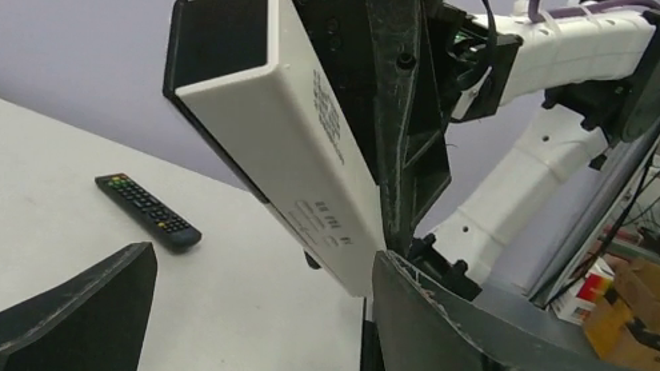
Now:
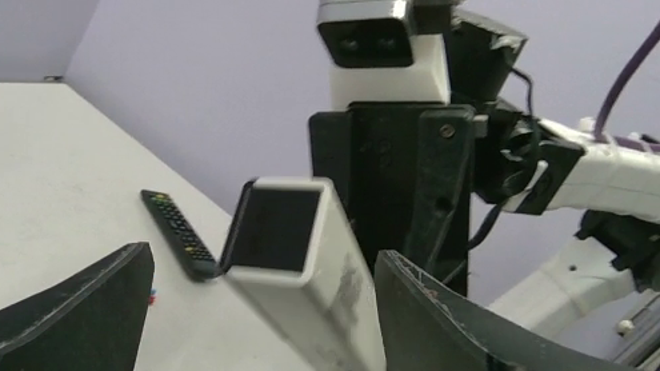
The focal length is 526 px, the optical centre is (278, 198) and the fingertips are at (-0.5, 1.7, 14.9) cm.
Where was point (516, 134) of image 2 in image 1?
[457, 41]
